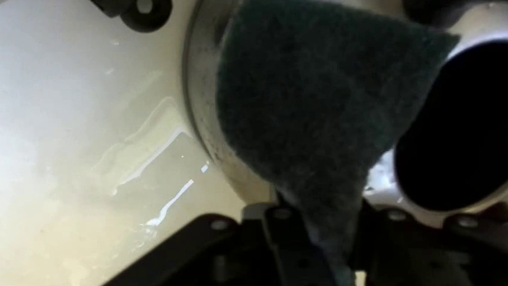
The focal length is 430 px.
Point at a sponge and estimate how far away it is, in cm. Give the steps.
Pixel: (330, 67)
Opposite edges: (219, 67), (386, 150)
Span in the image = sqrt((386 - 219)**2 + (150 - 67)**2) = 186 px
Physical span ~ 5.5 cm
Depth = focal length * physical span / span in the image = 430 * 5.5 / 186 = 12.7 cm
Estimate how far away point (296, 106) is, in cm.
12.8
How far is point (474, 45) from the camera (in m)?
0.152
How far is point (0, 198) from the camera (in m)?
0.256
